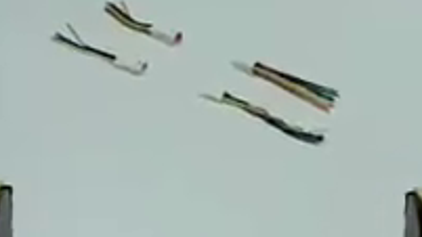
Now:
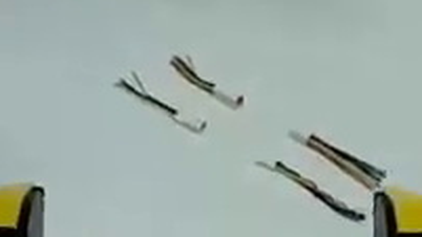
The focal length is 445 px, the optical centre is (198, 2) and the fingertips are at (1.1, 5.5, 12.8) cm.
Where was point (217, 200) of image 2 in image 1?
[167, 139]
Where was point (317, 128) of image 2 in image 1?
[261, 58]
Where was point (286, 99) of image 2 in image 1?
[225, 31]
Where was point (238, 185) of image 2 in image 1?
[185, 120]
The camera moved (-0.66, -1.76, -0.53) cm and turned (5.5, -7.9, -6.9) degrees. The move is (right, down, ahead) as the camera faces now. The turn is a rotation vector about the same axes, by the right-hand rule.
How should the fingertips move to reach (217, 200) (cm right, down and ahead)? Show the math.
Match in image 1: (167, 139)
Lens distortion: too large to triangulate
Depth by eye: about 28.1 cm
Right of the camera: about 1.3 cm
Down from the camera: about 13.5 cm
Offset = (right, down, depth) - fingertips = (1.3, 13.5, 28.1) - (1.1, 5.5, 12.8) = (0.2, 8.0, 15.3) cm
Would closing now pinch that exact spot? no
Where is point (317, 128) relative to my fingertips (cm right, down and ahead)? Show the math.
Match in image 1: (261, 58)
Lens distortion: too large to triangulate
Depth by eye: about 33.2 cm
Right of the camera: about 9.4 cm
Down from the camera: about 10.0 cm
Offset = (right, down, depth) - fingertips = (9.4, 10.0, 33.2) - (1.1, 5.5, 12.8) = (8.3, 4.5, 20.4) cm
Would closing now pinch that exact spot? no
